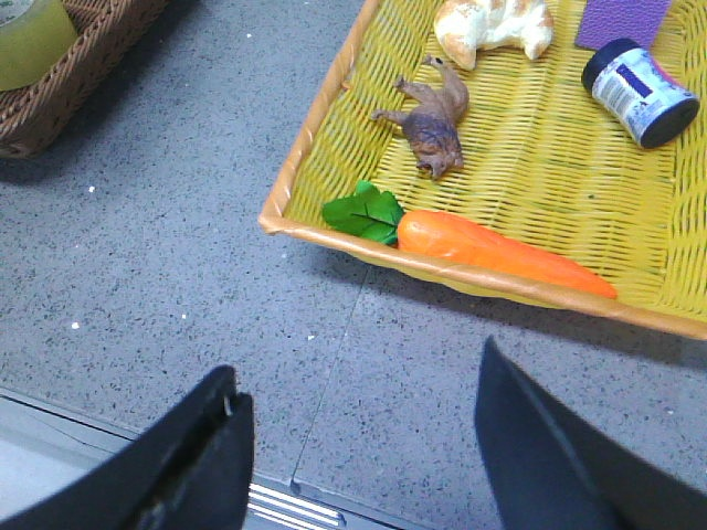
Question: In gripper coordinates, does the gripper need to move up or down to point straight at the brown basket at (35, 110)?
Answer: up

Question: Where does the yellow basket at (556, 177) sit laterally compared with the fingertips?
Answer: 14.8 cm to the right

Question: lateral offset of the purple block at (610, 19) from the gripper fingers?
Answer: 20.6 cm to the right

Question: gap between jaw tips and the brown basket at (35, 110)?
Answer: 38.7 cm

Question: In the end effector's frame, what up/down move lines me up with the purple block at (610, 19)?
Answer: 9.2 cm up

